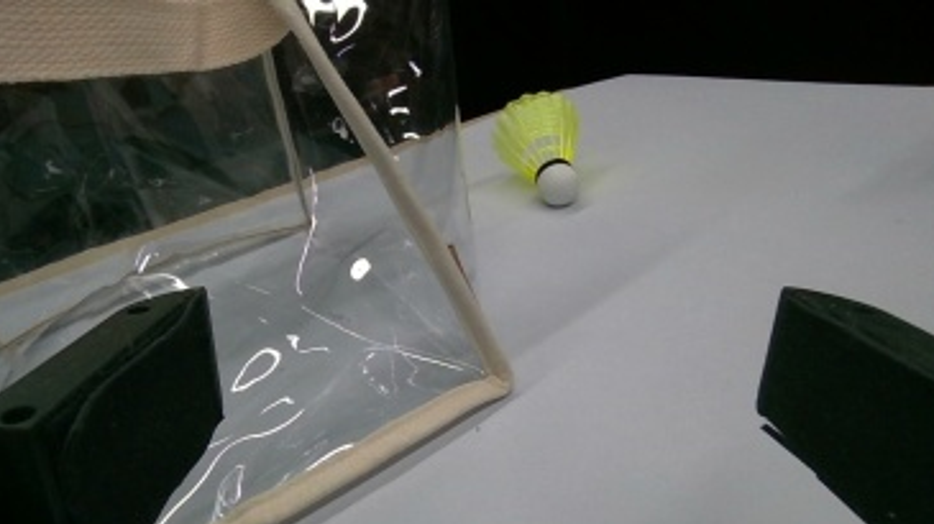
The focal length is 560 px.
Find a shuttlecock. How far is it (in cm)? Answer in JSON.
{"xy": [536, 136], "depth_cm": 37.6}
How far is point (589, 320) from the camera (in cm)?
25.1
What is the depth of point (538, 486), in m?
0.18
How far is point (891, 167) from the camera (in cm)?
35.1
